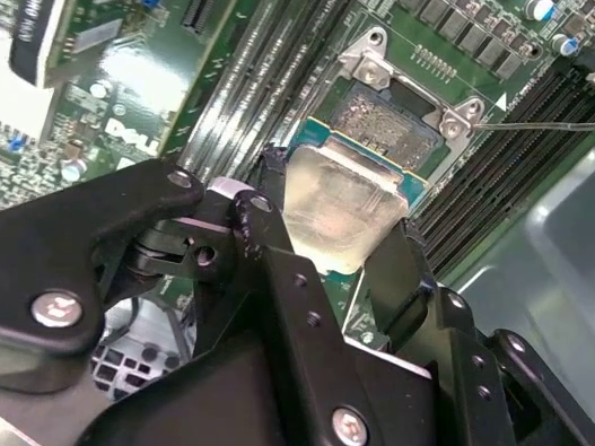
[request] Is point (542, 172) nearer than 400 mm to the camera or not?
[reply] yes
[request] Can you see whether point (283, 53) or point (217, 281) is farther from the camera? Answer in a sentence.
[reply] When point (283, 53) and point (217, 281) are compared by camera distance, the farther is point (283, 53).
[request] Compute the depth of point (237, 192) in camera coordinates. Tell me briefly.
[reply] The range from the camera to point (237, 192) is 121 mm.
[request] Estimate the camera's range to point (329, 25). Tell me briefly.
[reply] The picture puts point (329, 25) at a depth of 187 mm.
[request] Does point (264, 429) lie farther from the camera than point (409, 110)?
[reply] no
[request] Report the point-to-point distance between point (409, 110) and point (542, 172). Tell me briefly.
[reply] The estimated distance from point (542, 172) to point (409, 110) is 77 mm.
[request] how far away is point (264, 429) from point (237, 192)
Answer in a sentence.
[reply] Measured in 3D, the distance from point (237, 192) to point (264, 429) is 70 mm.
